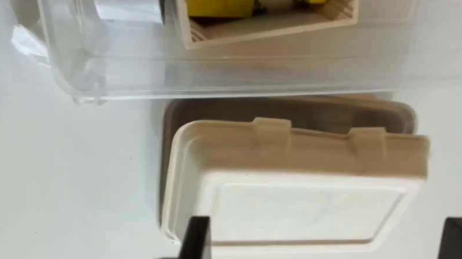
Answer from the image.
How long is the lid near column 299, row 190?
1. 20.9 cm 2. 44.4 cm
1
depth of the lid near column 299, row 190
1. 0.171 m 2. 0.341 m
2
